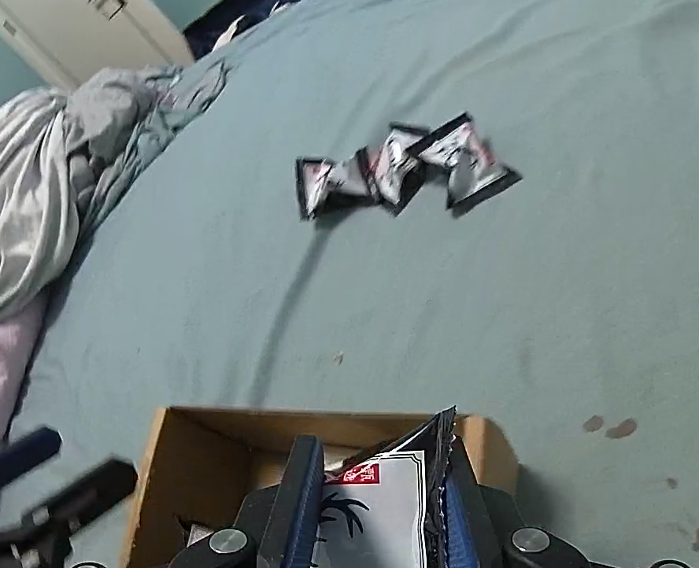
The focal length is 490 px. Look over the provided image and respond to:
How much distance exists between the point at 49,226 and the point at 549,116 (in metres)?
0.67

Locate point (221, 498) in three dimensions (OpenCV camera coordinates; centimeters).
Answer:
(-7.5, 12.2, 25.6)

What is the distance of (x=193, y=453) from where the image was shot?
24.5 centimetres

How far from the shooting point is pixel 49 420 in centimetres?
46.4

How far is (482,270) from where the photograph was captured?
283 millimetres

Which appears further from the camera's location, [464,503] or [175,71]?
[175,71]

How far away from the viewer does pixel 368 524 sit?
0.311 feet

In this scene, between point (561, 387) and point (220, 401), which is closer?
point (561, 387)

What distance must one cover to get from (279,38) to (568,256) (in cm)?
74.6

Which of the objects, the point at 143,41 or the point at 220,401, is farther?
the point at 143,41

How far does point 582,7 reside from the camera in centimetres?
40.1

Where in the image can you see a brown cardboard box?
[146,479]

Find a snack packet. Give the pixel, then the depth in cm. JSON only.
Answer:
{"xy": [378, 548], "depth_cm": 9.0}

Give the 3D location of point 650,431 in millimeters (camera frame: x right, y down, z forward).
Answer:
(134, 64, 181)

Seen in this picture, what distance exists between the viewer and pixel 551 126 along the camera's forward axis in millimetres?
323

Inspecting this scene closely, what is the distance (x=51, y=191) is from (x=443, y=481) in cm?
76.9

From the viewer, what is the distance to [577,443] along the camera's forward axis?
0.20 m

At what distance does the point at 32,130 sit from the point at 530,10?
2.727 feet

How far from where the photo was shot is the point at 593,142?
0.29 metres
